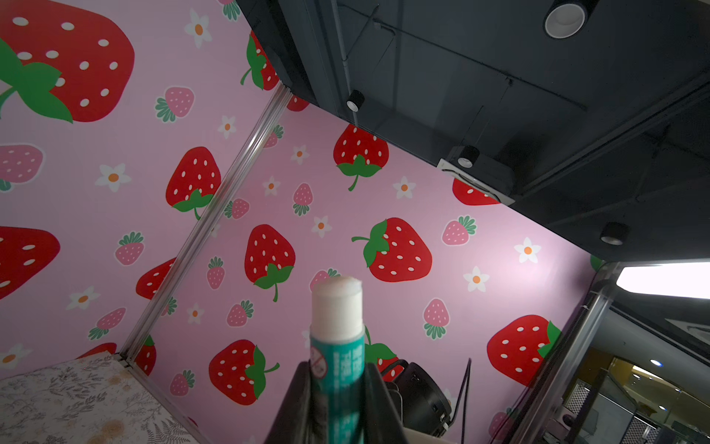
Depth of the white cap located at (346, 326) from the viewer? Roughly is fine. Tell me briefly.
The camera is 0.07m from the white cap located at (346, 326).

